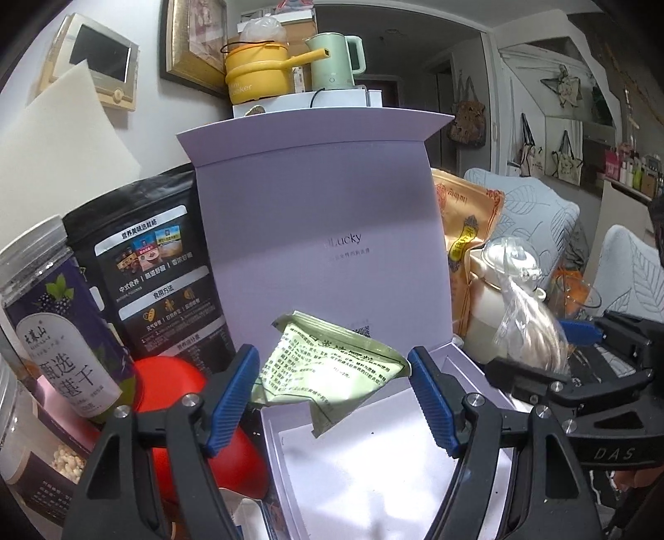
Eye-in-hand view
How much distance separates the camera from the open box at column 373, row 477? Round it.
7 inches
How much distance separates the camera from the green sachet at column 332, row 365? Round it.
4 inches
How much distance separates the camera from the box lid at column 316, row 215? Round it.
8 inches
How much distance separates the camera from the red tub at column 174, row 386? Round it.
5 inches
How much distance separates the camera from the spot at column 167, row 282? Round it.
7 inches
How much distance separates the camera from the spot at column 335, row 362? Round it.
4 inches
